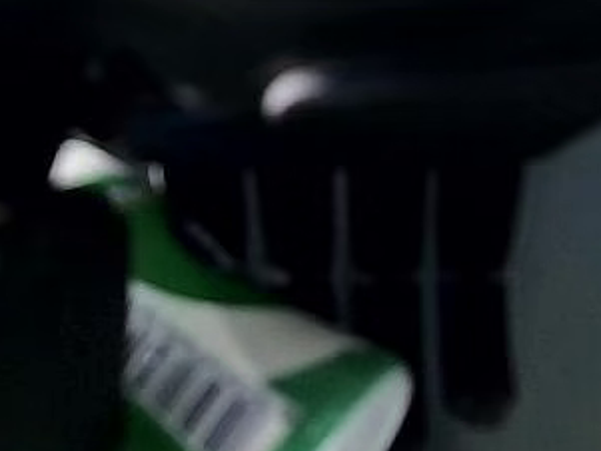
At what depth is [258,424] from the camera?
0.078 m

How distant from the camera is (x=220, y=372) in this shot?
0.083m

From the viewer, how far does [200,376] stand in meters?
0.083

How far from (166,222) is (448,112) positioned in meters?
0.051

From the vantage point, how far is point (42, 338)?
0.212 feet

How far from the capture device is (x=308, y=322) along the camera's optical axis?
0.089 meters

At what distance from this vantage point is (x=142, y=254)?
9.3 cm

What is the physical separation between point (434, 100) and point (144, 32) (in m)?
0.026

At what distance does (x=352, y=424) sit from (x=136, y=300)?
0.035 metres

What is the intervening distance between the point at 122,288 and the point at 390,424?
0.139ft

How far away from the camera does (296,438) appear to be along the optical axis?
7.5cm

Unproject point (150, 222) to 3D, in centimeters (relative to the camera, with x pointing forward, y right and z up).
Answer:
(9.6, -2.2, 0.0)

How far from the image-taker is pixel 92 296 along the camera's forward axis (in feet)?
0.224

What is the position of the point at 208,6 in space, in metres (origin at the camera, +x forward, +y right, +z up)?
(0.050, -0.007, 0.017)

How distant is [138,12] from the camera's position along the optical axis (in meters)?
0.051

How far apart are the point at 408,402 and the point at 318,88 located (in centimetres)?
5.6

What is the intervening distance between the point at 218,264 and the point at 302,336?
1.8 centimetres

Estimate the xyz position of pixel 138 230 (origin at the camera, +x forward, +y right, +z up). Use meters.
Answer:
(0.095, -0.024, -0.001)
